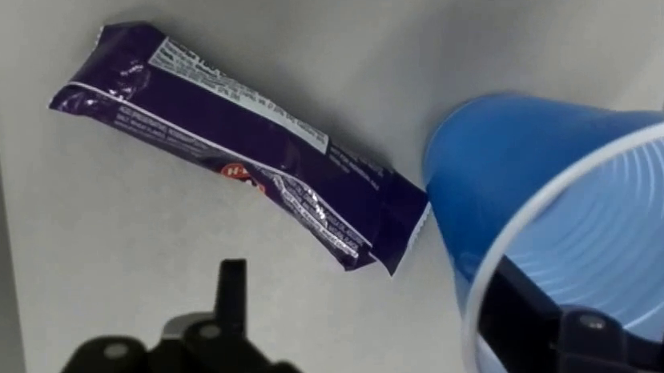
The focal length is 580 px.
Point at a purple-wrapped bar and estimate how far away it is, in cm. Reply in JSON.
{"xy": [145, 86], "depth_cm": 19.9}
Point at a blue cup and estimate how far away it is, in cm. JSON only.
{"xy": [622, 256], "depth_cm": 18.8}
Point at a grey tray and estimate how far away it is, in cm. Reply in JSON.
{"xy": [373, 32], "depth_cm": 22.1}
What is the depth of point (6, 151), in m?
0.238
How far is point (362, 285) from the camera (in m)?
0.260
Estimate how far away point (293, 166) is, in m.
0.205
